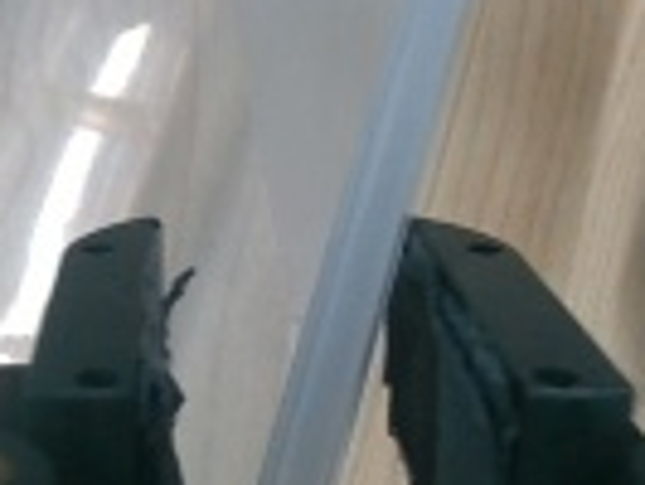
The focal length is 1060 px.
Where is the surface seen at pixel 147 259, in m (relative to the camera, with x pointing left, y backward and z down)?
(0.017, -0.103, 0.002)

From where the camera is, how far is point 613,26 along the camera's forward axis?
212 mm

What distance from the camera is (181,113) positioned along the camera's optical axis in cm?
20.7

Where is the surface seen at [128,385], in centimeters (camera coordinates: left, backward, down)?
(1.5, -8.0, 1.1)

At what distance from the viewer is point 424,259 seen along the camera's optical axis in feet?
0.34

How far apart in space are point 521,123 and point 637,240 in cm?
3.0

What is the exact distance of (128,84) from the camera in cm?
21.0

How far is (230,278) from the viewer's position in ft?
0.62

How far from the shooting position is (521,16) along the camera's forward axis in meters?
0.21

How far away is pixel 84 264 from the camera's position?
10.1 centimetres

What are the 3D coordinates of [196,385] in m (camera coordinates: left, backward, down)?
(0.022, -0.181, 0.025)

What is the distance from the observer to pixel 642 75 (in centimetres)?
20.7

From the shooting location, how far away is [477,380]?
87 millimetres

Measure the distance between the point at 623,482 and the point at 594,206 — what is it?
0.399ft
